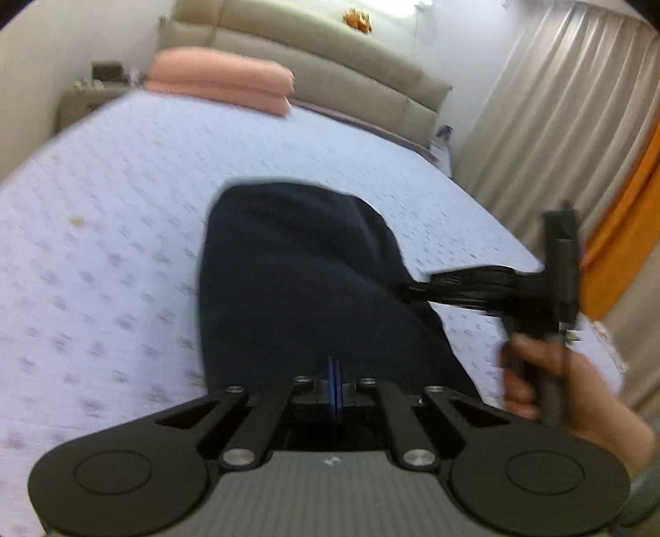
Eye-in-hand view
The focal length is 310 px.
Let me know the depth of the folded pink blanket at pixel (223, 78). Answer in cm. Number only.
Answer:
95.0
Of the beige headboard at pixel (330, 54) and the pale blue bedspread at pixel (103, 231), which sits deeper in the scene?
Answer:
beige headboard
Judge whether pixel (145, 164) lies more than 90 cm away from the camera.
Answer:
nope
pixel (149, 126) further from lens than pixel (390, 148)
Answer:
nope
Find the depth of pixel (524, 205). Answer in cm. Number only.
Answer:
169.1
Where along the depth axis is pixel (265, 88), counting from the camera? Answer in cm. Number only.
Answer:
103.7
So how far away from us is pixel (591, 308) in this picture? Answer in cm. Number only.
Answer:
124.0
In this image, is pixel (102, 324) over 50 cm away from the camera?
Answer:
nope
